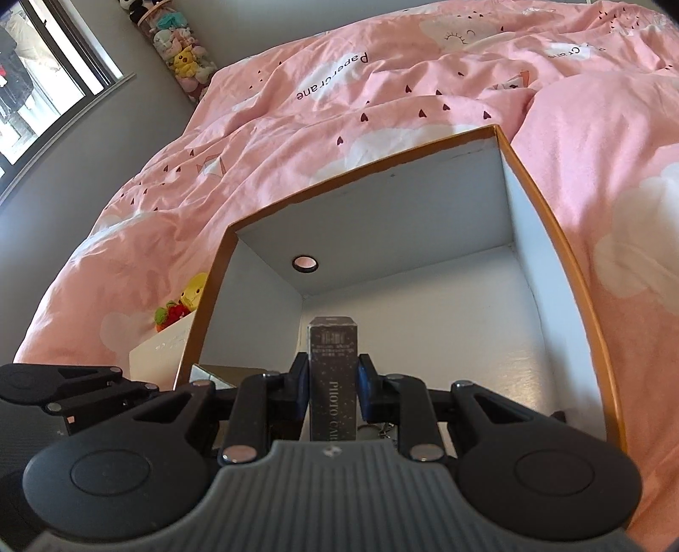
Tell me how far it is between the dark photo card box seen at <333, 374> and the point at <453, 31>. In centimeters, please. 78.3 cm
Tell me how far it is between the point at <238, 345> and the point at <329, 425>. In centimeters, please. 12.3 cm
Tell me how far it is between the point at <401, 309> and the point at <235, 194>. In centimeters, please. 29.1 cm
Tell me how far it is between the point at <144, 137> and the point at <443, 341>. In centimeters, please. 180.1 cm
